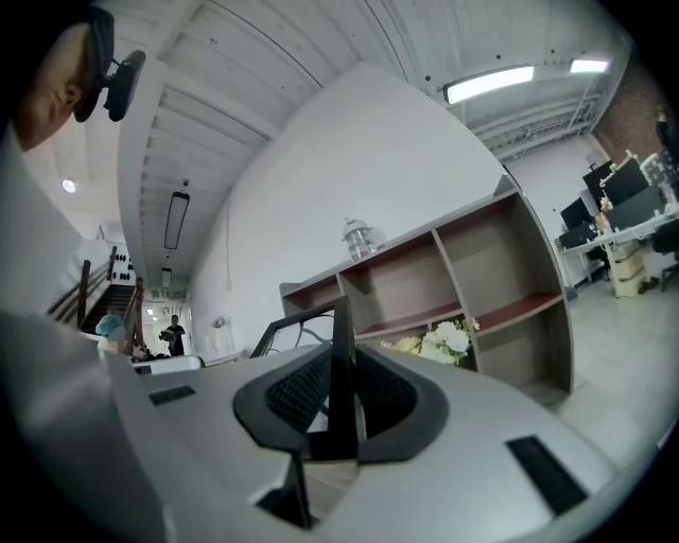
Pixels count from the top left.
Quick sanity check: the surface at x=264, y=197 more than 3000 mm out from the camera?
no
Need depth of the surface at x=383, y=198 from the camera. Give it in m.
0.594 m or so.
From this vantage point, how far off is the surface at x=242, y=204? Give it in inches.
About 54.5 in.
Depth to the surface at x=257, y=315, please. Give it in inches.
I'd estimate 39.7 in.
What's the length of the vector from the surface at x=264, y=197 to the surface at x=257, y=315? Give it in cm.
Roughly 88.8 cm.
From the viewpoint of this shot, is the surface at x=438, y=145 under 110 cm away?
yes
